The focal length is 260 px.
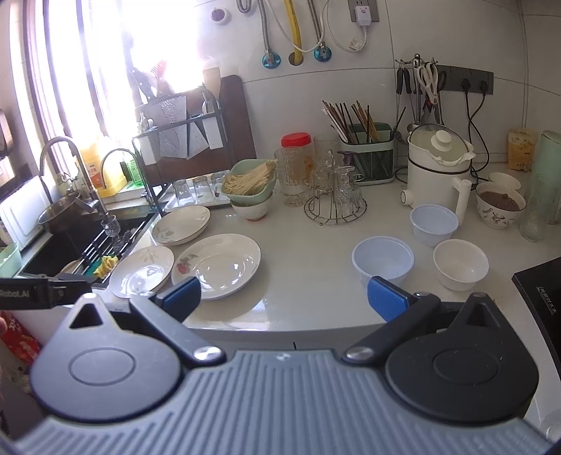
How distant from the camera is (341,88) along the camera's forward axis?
72.0 centimetres

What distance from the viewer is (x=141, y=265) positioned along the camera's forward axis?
0.59 m

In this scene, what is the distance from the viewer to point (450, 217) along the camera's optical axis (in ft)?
1.68

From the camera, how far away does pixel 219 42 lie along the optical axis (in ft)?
2.16

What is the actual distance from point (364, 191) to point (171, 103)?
24.04 inches

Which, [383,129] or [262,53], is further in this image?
[383,129]

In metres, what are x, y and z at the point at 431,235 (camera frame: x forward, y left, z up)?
(0.479, -0.309, -0.046)

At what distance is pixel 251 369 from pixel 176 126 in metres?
0.72

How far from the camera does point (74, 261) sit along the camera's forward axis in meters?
0.90

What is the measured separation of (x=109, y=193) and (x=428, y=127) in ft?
4.03

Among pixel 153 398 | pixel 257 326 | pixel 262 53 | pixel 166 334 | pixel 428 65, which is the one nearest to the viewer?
pixel 153 398

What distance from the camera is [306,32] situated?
0.62 metres

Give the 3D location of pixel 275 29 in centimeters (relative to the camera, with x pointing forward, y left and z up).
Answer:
(62.5, 2.6, 55.0)

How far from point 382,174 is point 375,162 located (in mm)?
49

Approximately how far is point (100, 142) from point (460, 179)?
126.9 cm

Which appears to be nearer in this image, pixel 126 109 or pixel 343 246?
pixel 343 246

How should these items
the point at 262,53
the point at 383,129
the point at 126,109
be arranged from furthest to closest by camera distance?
the point at 126,109 > the point at 383,129 > the point at 262,53

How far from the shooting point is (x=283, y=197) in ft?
2.40

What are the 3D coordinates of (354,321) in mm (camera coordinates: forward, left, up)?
(390, -117, -179)

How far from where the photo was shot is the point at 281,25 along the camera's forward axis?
613mm

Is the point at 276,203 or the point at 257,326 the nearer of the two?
the point at 257,326

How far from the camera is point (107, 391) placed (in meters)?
0.03

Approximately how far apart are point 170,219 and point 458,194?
80.0cm
